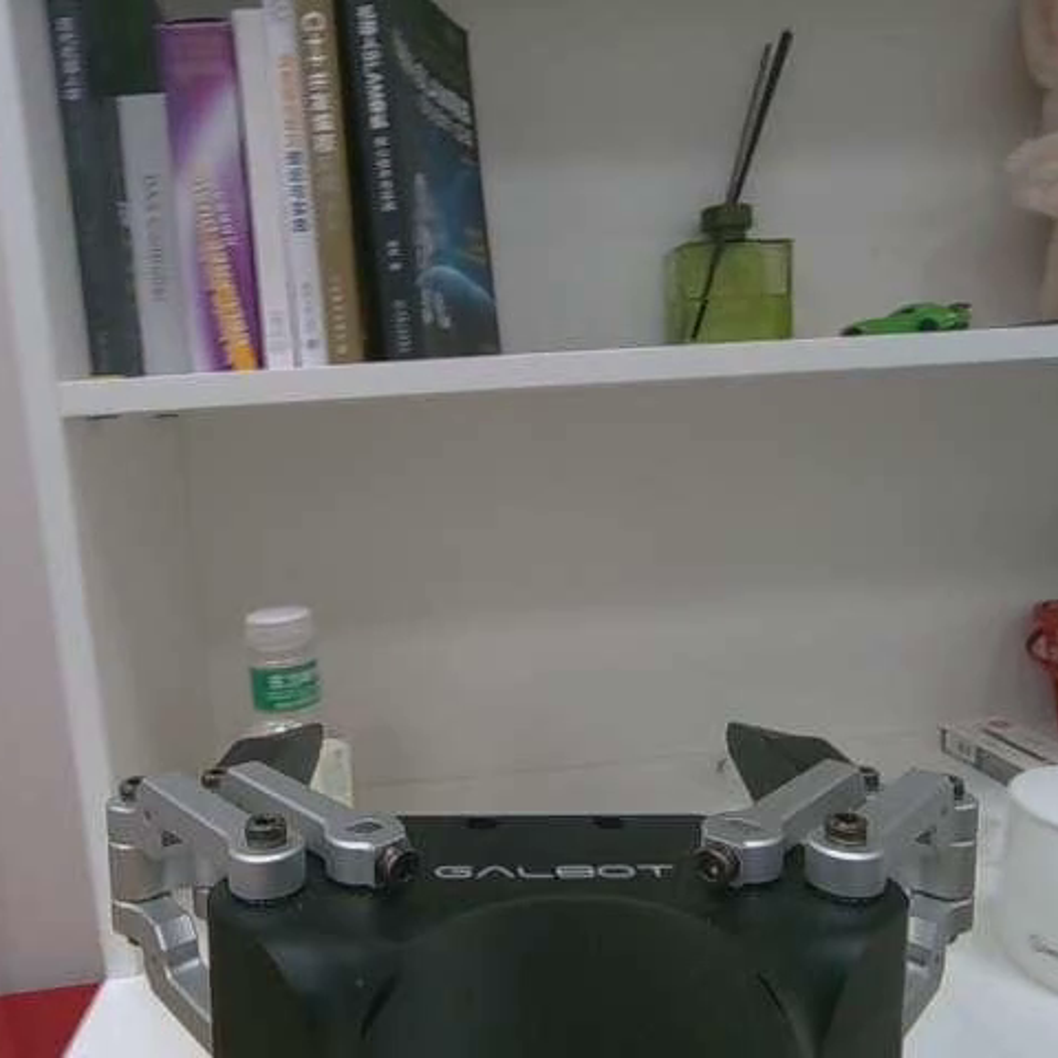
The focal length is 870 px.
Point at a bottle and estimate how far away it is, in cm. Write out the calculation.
Location: (730, 281)
Opposite edges: (668, 273), (792, 273)
Apparent size = 792 - 668 = 124 px
Real size ≈ 9.7 cm
Distance from the camera = focal length × real size / apparent size = 870 × 9.7 / 124 = 68.1 cm
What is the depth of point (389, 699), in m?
0.743
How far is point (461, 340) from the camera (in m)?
0.593
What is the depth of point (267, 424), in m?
0.702
